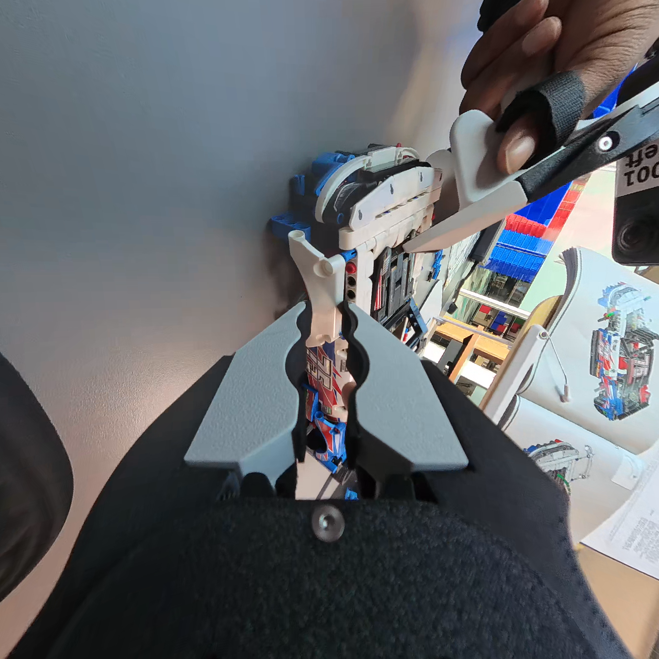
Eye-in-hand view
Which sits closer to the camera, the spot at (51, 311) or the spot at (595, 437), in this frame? spot at (51, 311)
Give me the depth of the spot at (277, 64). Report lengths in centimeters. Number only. 10.7
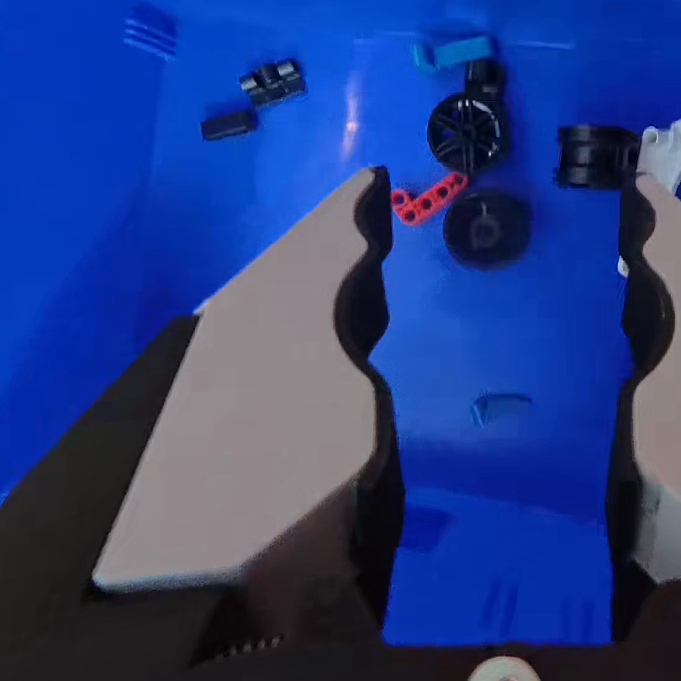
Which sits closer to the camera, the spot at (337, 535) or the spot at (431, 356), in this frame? spot at (337, 535)
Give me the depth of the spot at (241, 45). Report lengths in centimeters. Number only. 28.9
